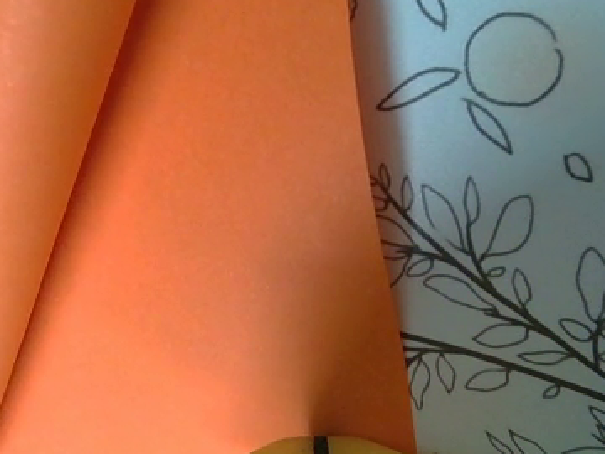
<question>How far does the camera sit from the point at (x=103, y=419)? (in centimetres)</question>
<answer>11.5 cm</answer>
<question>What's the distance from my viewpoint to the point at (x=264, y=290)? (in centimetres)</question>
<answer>8.6 cm</answer>
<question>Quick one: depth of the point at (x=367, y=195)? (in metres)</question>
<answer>0.074 m</answer>
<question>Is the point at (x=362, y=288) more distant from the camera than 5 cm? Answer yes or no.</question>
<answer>yes</answer>
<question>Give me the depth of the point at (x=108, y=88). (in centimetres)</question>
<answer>8.3 cm</answer>
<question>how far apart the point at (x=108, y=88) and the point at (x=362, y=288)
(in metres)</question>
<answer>0.040 m</answer>
